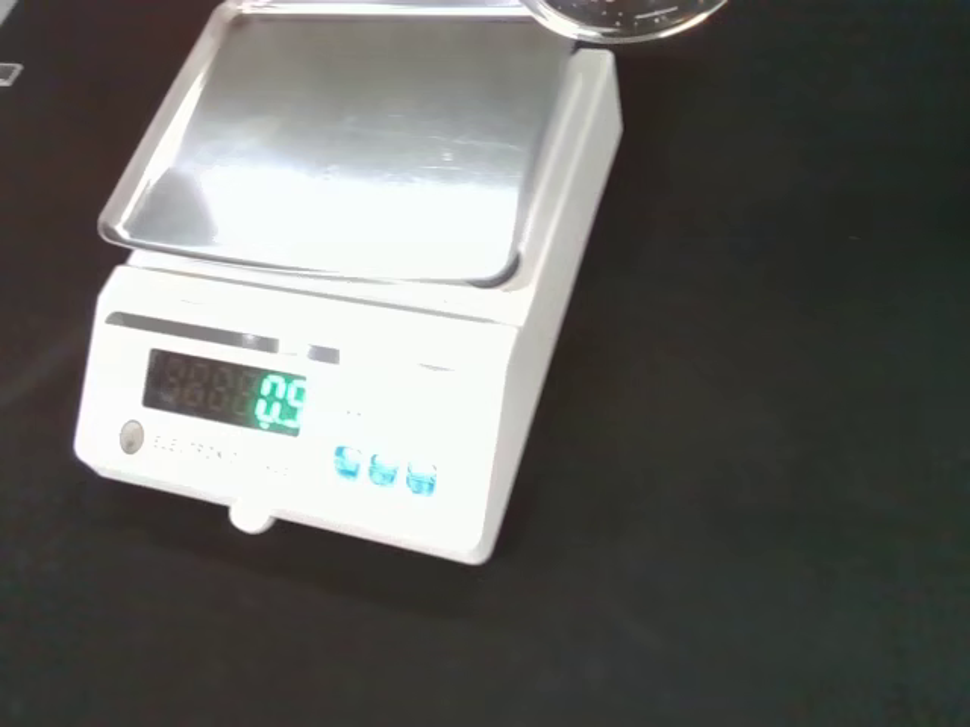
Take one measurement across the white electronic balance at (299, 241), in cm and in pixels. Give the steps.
True size ~ 20.0 cm
Endpoints: (119, 186), (559, 321)
Size in pixels = sqrt((559 - 119)**2 + (321 - 186)**2) = 460 px
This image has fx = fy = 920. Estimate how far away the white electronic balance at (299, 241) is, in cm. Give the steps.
Distance = focal length * true size / size in pixels = 920 * 20.0 / 460 = 40.0 cm
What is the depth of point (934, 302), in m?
0.39
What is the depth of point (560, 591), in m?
0.35
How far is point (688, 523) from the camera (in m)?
0.36
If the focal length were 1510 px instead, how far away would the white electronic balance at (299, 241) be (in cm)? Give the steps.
Distance = focal length * true size / size in pixels = 1510 * 20.0 / 460 = 65.7 cm
